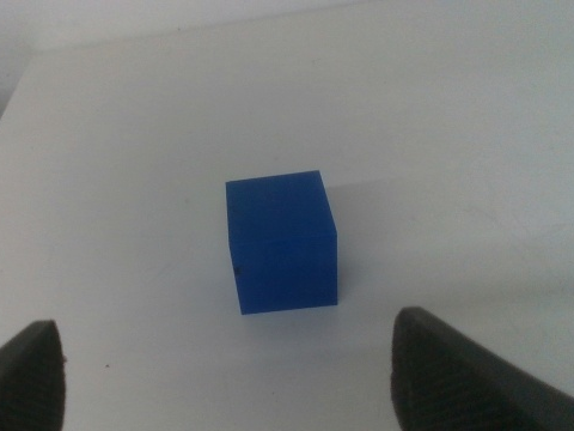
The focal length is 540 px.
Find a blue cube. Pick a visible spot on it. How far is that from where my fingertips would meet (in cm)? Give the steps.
Where the fingertips would meet: pixel (232, 356), depth ≈ 11.9 cm
Blue cube: pixel (282, 234), depth ≈ 23.4 cm
Forward = object depth - fingertip depth = 23.4 - 11.9 = 11.5 cm
Right of the fingertips ≈ 2.5 cm
Down from the fingertips ≈ -2.3 cm
Total distance = √(forward² + right² + down²) = √(11.5² + 2.5² + (-2.3)²) = 12.0 cm
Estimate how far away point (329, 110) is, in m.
0.408
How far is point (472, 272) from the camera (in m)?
0.269
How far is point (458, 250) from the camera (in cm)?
28.1
